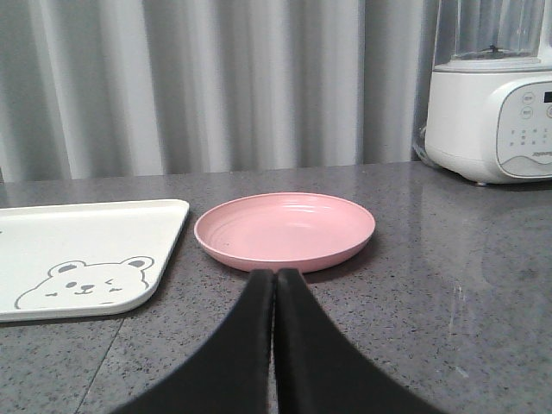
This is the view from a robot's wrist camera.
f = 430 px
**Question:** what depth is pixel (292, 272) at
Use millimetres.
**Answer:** 114 mm

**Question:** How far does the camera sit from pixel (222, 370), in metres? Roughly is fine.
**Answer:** 0.07 m

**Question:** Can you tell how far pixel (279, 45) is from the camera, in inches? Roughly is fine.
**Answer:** 29 in

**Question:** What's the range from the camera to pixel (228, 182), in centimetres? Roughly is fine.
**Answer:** 74 cm

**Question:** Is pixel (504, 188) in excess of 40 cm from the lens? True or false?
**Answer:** True

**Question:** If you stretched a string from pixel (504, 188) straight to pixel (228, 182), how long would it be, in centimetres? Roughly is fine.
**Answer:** 43 cm

